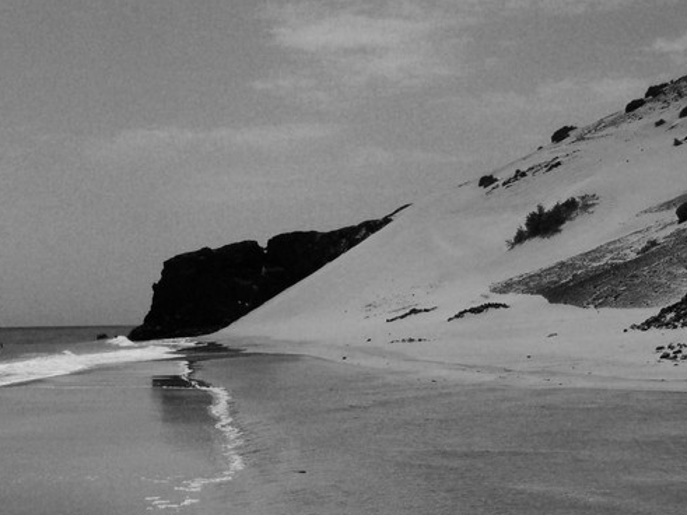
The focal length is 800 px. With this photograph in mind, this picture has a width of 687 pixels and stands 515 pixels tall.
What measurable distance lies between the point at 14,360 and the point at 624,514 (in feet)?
130

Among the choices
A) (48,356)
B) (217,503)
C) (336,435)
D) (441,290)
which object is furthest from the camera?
(48,356)

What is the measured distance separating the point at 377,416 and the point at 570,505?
197 inches

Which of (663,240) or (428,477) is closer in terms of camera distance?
(428,477)

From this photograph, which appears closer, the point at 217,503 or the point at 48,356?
the point at 217,503

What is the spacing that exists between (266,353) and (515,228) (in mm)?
15278

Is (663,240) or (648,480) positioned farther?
(663,240)

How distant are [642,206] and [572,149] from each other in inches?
586

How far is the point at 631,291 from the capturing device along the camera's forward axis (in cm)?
2331

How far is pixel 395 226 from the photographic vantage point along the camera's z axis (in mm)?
51108

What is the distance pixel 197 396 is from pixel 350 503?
983cm

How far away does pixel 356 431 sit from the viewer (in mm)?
9087

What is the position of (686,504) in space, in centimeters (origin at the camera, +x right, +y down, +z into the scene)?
(219, 161, 541)

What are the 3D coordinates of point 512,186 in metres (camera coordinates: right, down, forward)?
(8.97, -3.68, 45.99)

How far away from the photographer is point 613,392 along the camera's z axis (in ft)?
39.5

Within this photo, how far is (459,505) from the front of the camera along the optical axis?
5.50 m

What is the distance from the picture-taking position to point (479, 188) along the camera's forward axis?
4933 cm

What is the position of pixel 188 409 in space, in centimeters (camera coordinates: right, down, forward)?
(-256, 250, 1286)

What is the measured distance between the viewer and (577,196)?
3739cm

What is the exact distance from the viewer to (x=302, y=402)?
41.4 feet

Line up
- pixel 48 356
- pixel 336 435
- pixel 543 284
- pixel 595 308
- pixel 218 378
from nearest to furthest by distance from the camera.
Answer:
pixel 336 435
pixel 218 378
pixel 595 308
pixel 543 284
pixel 48 356

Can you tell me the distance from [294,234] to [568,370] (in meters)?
60.6

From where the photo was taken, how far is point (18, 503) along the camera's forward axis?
6105 mm
